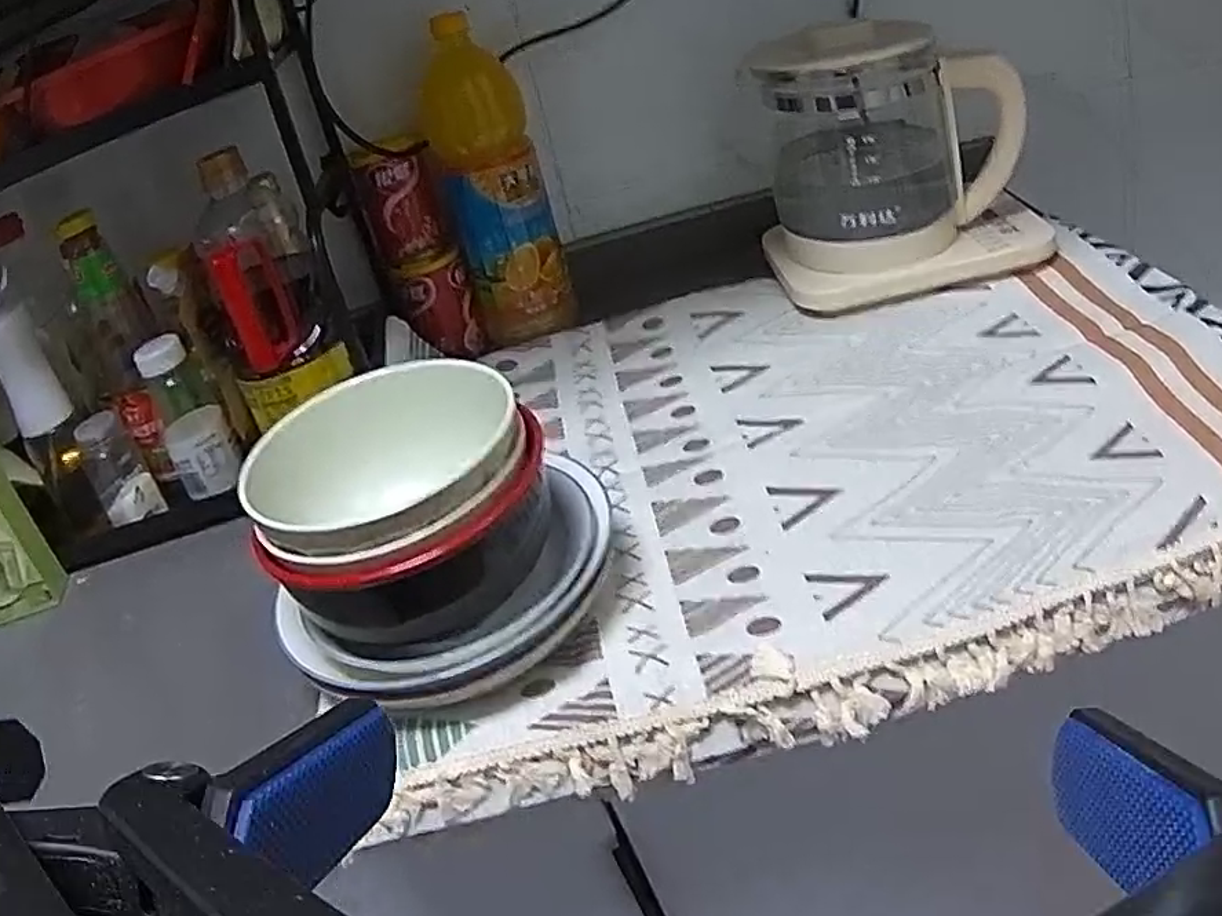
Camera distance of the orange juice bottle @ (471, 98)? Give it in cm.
around 73.6 centimeters
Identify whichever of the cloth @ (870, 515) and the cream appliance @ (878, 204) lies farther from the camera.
the cream appliance
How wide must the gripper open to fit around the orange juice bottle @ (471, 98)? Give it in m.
around 0.077 meters
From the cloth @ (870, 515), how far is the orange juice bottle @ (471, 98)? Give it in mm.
around 444 millimeters
